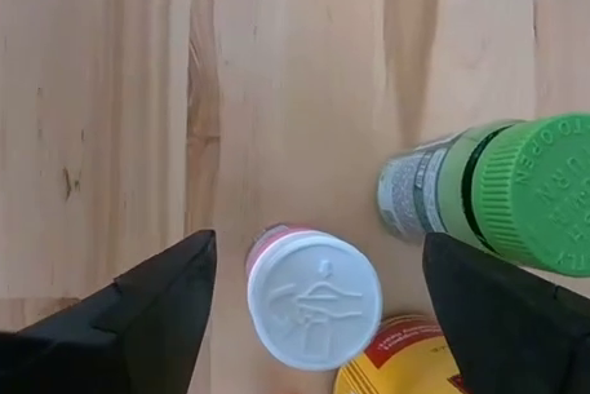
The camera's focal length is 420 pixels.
[request] With one ping from a sonar on the camera, would it pick up the echo off the green-capped bottle at 520,195 before the one off the yellow-lidded jar at 402,367?
[reply] yes
[request] Someone faces the lens and wants the white-capped pink bottle at 311,299. Starting from the green-capped bottle at 520,195, which way should they reach, their left or right?
[reply] right
[request] If this image were projected onto a see-through screen, is the yellow-lidded jar at 402,367 on the right or left for viewers behind the screen?
[reply] left
[request] To swap the yellow-lidded jar at 402,367 and the green-capped bottle at 520,195, which way should someone at the camera slide the yellow-lidded jar at 402,367, right or left?
[reply] right
[request] Stretching a string straight from the camera to each, which of the yellow-lidded jar at 402,367 or the green-capped bottle at 520,195 needs more string?
[reply] the yellow-lidded jar
